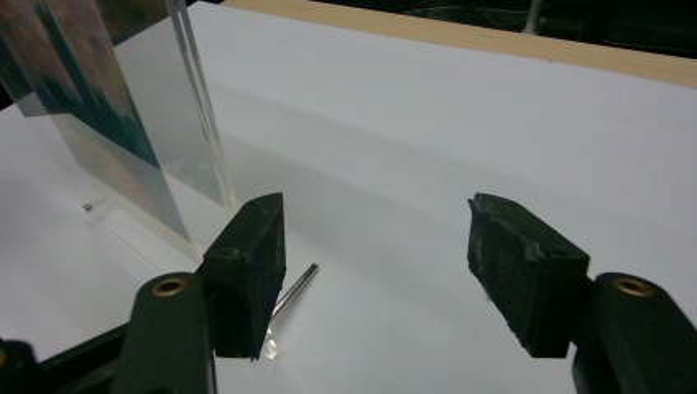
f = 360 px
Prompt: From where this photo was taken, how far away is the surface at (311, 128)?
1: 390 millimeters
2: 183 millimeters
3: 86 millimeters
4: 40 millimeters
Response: 1

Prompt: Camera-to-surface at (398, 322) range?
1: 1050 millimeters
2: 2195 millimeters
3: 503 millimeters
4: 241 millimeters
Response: 4

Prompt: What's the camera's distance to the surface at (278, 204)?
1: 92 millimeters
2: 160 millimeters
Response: 1

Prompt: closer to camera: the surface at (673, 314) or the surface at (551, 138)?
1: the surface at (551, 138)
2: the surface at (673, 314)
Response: 2

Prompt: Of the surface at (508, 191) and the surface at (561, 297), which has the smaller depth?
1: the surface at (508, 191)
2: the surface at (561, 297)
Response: 2

